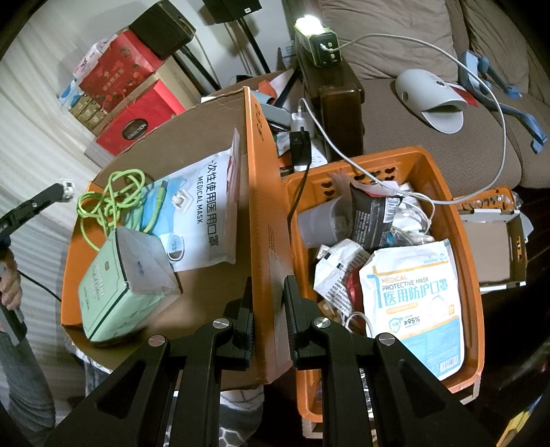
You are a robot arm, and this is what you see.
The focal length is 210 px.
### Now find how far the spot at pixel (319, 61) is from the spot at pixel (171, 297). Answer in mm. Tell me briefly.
Looks like 471 millimetres.

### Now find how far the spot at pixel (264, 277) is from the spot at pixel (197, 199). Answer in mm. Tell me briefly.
Looks like 157 millimetres.

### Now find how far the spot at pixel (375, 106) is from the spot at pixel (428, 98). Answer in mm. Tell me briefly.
Looks like 155 millimetres.

